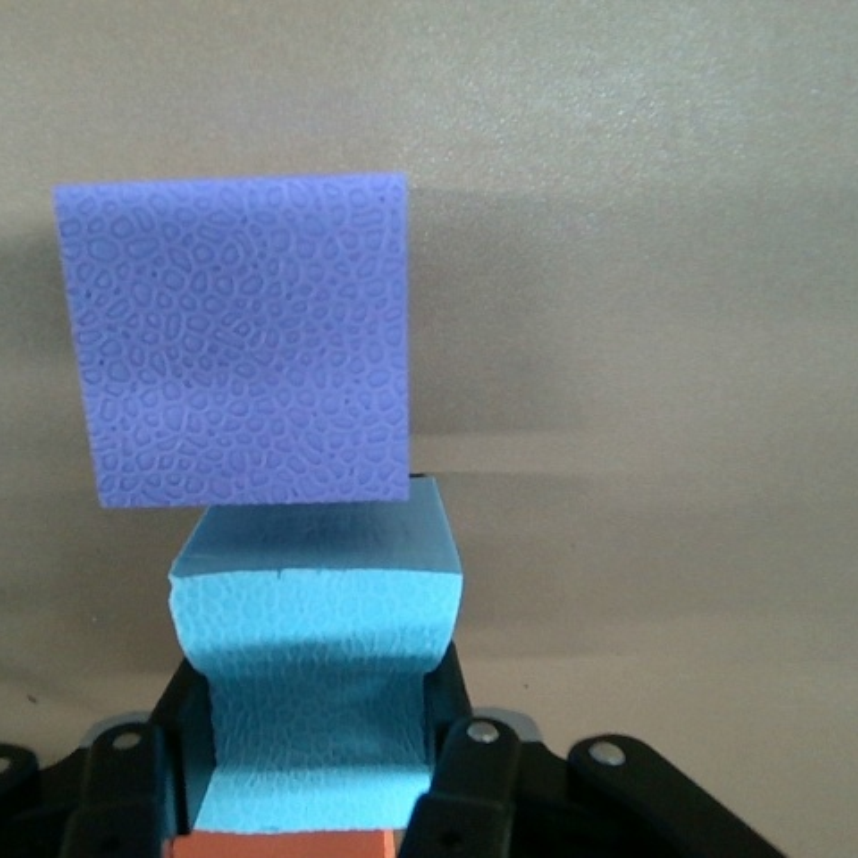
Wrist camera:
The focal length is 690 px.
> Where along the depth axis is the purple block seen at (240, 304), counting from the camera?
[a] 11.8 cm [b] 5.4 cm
[a] 11.8 cm
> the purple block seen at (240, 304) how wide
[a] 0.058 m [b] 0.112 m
[a] 0.058 m
